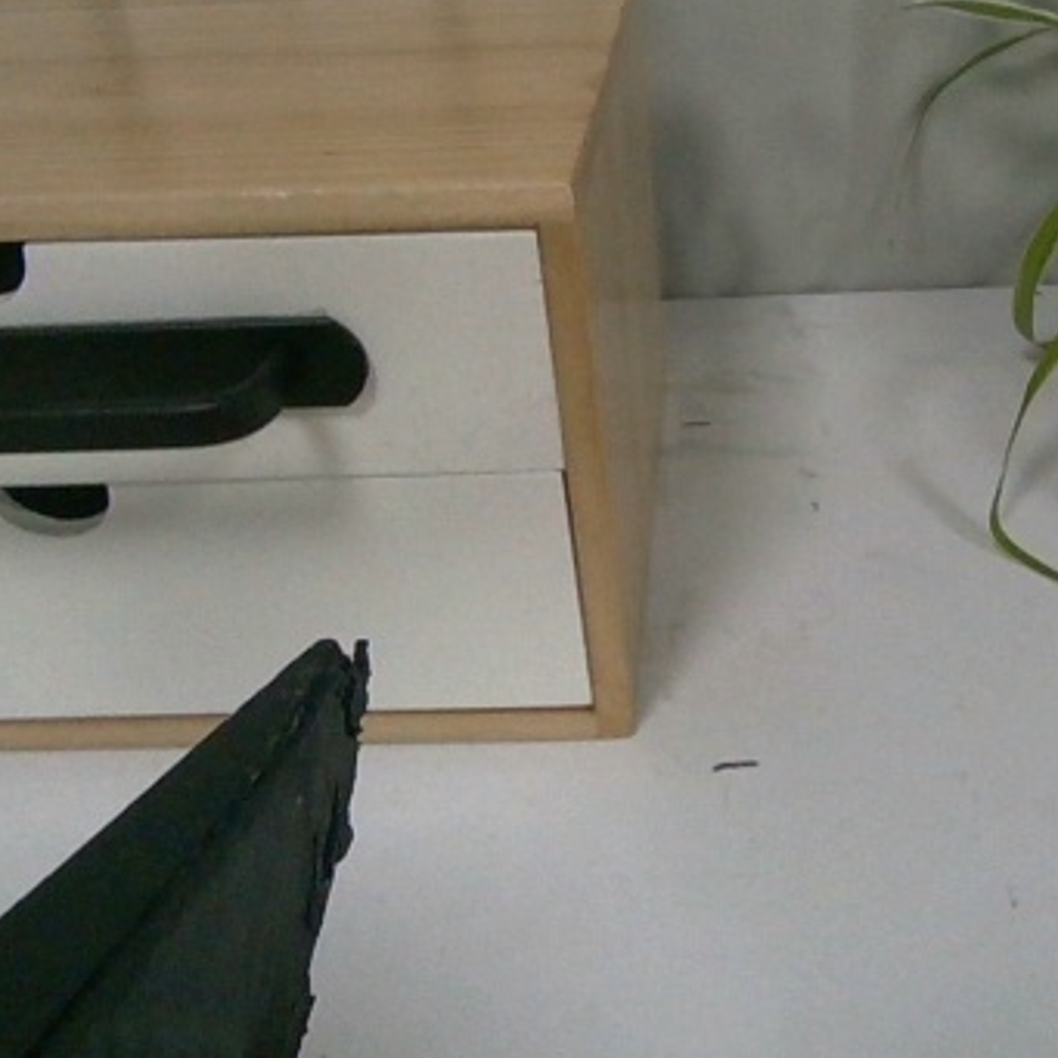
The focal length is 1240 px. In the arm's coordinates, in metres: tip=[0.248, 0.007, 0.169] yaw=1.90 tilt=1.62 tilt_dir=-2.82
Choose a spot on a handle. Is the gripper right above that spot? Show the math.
Handle: at (32, 389)
Where the gripper would land: below the picture
Error right in the picture: about -0.186 m
Error up in the picture: about 0.200 m
Picture right, in the arm's axes = (cos(yaw), sin(yaw)) = (cos(1.90), sin(1.90)) = (-0.323, 0.946)
Picture up, in the arm's axes = (-sin(yaw), cos(yaw)) = (-0.946, -0.323)
Move = error right * picture right + error up * picture up = -0.186 * (-0.323, 0.946) + 0.200 * (-0.946, -0.323) = (-0.129, -0.241) m
Target = tip + move = (0.248, 0.007) + (-0.129, -0.241) = (0.119, -0.234) m
Length of the move = sqrt((-0.129)^2 + (-0.241)^2) = 0.273 m
Lined up (within 0.02 m)? 0.273 >= 0.02, so no
